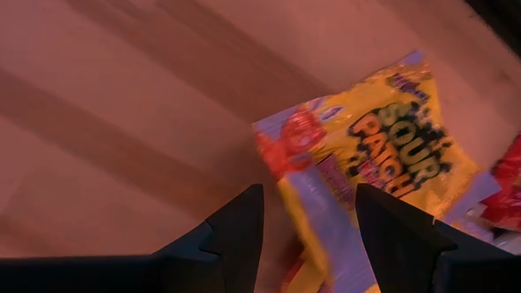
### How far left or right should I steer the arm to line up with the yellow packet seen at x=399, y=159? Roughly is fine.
3 centimeters to the right

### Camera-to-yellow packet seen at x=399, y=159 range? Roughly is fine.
About 11 centimeters

